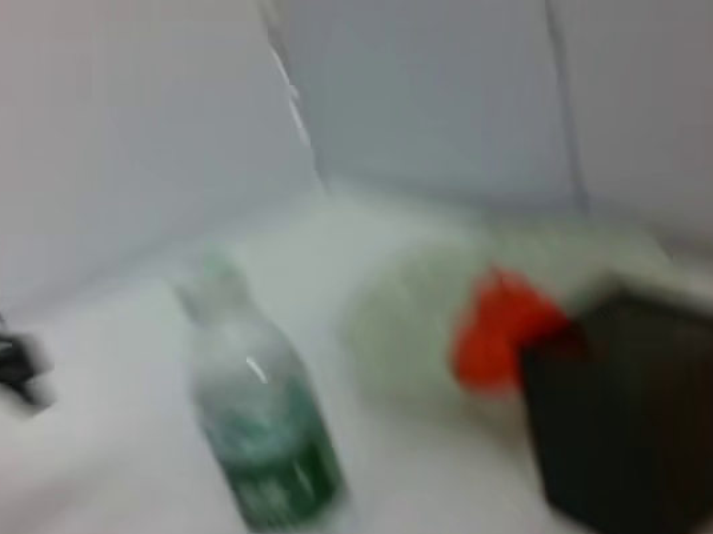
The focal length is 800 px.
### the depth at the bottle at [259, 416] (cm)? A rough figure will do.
Its depth is about 39 cm.

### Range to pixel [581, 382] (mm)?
The camera is 344 mm from pixel [581, 382].

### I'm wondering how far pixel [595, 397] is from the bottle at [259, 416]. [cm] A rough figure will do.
Roughly 16 cm.

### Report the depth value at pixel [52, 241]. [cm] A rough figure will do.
Pixel [52, 241] sits about 86 cm away.

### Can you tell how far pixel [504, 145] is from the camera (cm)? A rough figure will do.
Depth: 76 cm.

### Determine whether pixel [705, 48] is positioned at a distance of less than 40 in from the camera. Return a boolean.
true

